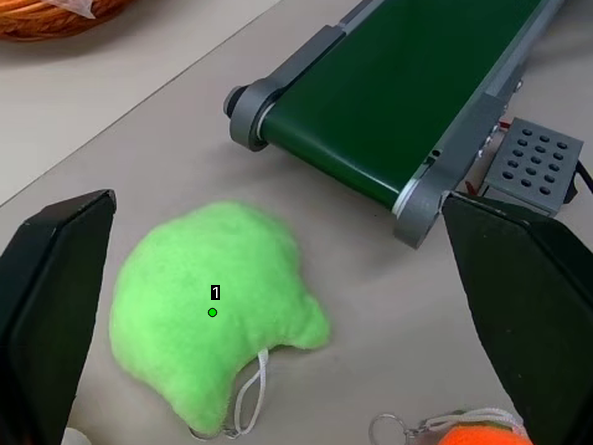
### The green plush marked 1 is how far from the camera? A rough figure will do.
8 inches.

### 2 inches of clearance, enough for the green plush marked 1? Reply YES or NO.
NO.

